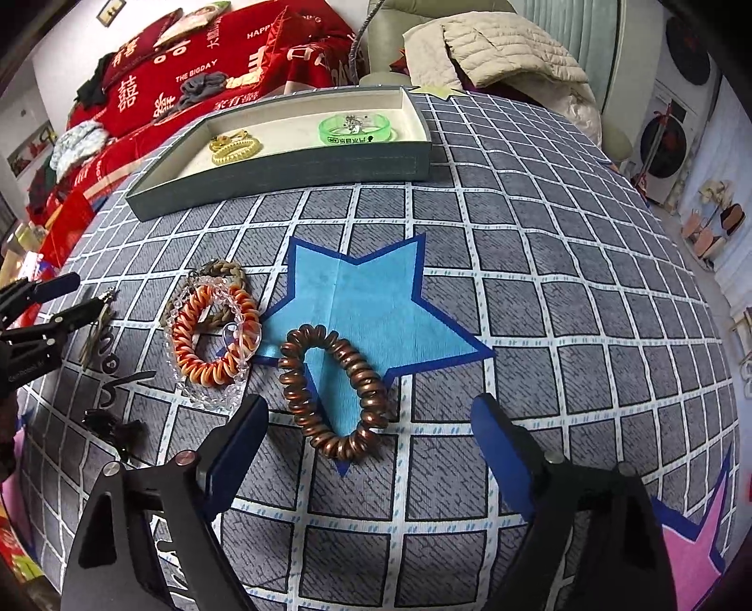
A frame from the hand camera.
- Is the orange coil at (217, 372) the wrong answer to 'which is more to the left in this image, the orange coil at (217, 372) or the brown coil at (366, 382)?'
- No
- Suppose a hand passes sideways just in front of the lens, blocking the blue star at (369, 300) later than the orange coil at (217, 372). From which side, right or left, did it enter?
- Left
